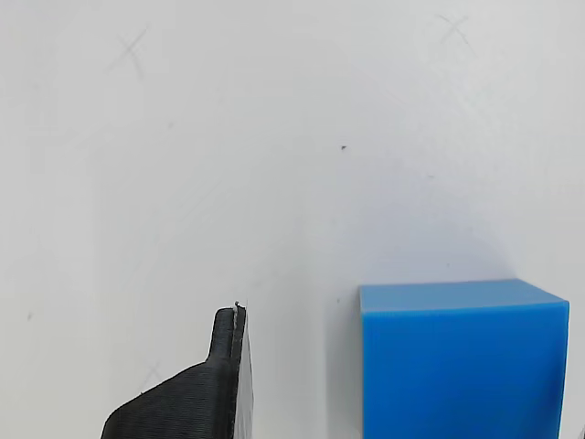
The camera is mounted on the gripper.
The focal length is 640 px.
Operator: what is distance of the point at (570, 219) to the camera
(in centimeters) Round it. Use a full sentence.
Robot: Along the camera's viewing axis, the point at (570, 219) is 19 cm out.
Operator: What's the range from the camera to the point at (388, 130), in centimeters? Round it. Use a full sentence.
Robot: The distance between the lens and the point at (388, 130) is 19 cm.
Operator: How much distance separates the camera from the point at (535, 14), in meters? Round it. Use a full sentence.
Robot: From the viewpoint of this photo, the point at (535, 14) is 0.19 m away.
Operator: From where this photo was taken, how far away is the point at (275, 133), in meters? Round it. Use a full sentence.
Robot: Measured from the camera, the point at (275, 133) is 0.20 m away.
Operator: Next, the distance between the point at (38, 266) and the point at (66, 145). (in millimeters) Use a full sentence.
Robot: The segment joining the point at (38, 266) and the point at (66, 145) has a length of 43 mm.
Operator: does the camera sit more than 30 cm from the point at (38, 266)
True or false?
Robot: false
